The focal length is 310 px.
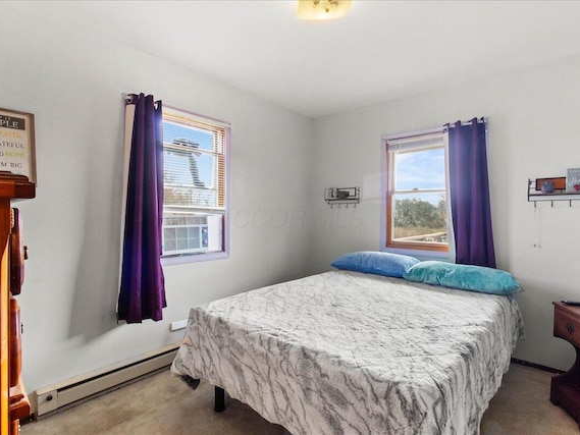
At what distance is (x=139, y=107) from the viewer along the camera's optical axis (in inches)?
94.4

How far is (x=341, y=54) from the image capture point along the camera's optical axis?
2472 mm

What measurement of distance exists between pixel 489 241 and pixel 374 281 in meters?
1.07

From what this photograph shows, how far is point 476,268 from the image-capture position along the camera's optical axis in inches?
99.1

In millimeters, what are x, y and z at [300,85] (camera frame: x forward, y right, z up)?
(3082, 105, 1310)

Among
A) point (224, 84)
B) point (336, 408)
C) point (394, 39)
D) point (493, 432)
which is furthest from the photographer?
point (224, 84)

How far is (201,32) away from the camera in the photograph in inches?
86.8

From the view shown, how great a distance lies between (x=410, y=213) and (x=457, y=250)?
2.19 ft

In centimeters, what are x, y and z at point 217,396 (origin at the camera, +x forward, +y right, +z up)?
(199, -46, -114)

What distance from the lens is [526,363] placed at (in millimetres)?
2600

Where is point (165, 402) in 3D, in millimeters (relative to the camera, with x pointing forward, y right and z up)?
(2106, -827, -1239)

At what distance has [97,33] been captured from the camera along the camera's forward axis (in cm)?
225

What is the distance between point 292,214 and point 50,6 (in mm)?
2738

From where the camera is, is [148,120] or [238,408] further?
[148,120]

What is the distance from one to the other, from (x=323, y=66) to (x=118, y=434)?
2.97 meters

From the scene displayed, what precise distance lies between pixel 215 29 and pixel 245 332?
2.00m

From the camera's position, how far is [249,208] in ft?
11.0

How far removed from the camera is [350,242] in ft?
12.3

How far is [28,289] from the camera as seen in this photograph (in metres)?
2.00

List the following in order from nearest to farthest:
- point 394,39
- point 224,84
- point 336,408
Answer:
point 336,408
point 394,39
point 224,84

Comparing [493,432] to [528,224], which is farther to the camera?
[528,224]

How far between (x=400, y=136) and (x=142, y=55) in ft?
8.30

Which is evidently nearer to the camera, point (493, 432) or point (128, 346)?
point (493, 432)
